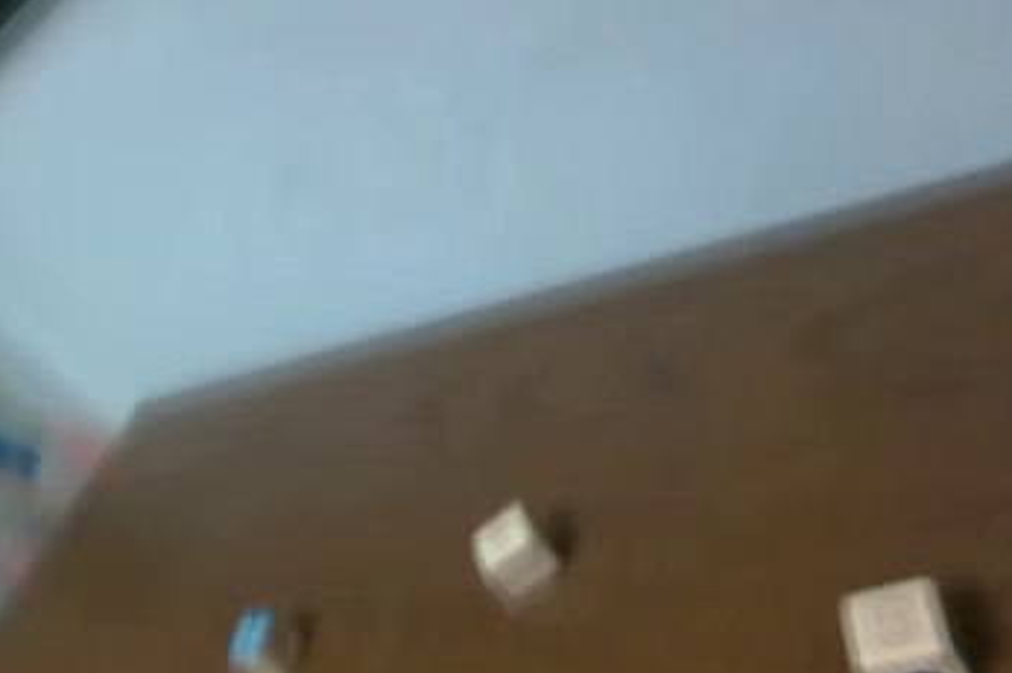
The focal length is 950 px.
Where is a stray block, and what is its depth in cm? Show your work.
Pixel: (899, 642)
Edge pixels: (848, 656), (947, 630)
Size in pixels = sqrt((947 - 848)**2 + (656 - 630)**2) = 102 px
True size ~ 3.3 cm
Distance from the camera = focal length * true size / size in pixels = 950 * 3.3 / 102 = 30.7 cm
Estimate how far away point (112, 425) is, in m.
1.212
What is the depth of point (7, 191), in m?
0.932
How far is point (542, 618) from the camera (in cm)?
48.1
